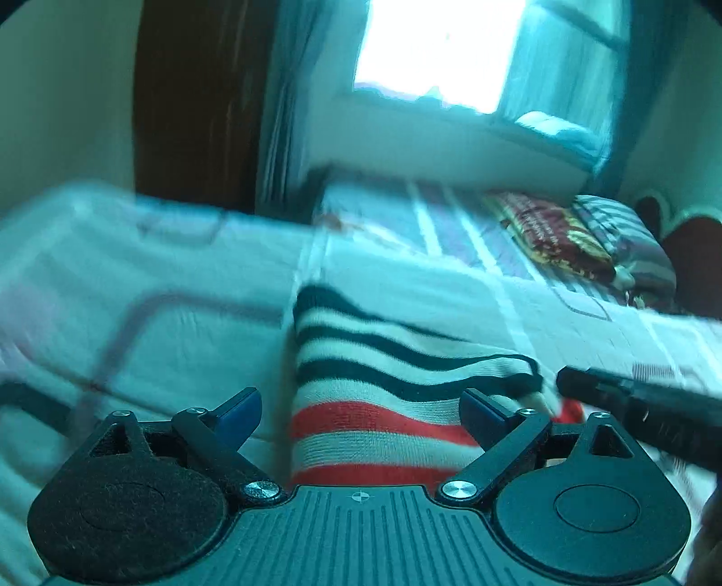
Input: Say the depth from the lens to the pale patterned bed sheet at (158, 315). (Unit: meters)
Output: About 0.215 meters.
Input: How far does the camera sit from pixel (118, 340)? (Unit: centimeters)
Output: I'd say 18.7 centimeters.
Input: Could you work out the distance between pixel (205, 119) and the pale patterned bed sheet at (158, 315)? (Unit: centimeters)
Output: The distance is about 174.5 centimeters.
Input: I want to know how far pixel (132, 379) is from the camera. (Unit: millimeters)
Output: Somewhere near 171 millimeters.
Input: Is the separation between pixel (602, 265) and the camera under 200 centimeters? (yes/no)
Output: yes
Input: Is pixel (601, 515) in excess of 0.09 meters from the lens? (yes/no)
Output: no
